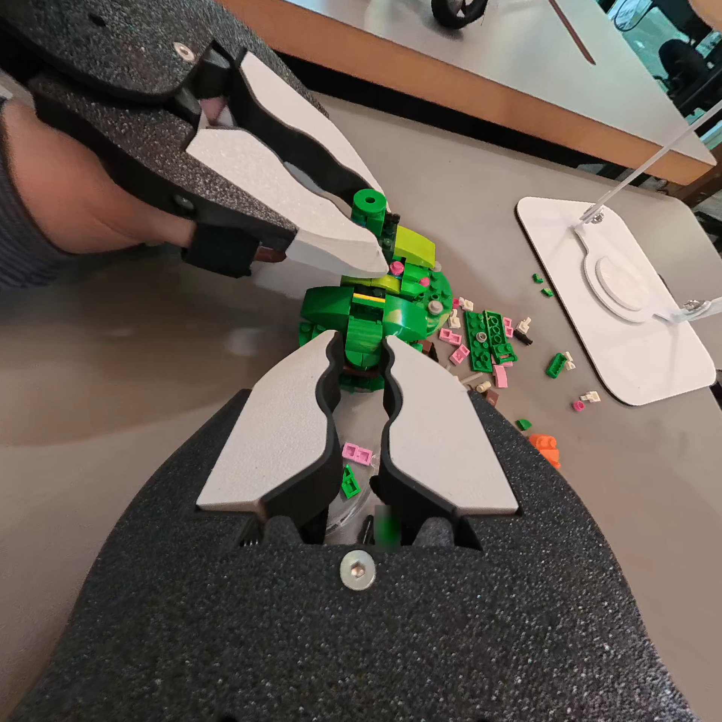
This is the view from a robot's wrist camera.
The spot at pixel (661, 109) lies at roughly 43 centimeters from the camera.
The spot at pixel (557, 129) lies at roughly 34 centimeters from the camera.
The spot at pixel (522, 476) lies at roughly 7 centimeters from the camera.
The spot at pixel (511, 676) lies at roughly 4 centimeters from the camera.
The spot at pixel (620, 167) lies at roughly 40 centimeters from the camera.
The spot at pixel (435, 139) lies at roughly 31 centimeters from the camera.
The camera's distance to the spot at pixel (634, 325) comes out to 29 centimeters.
The distance of the spot at pixel (511, 676) from the spot at pixel (661, 109) is about 68 centimeters.
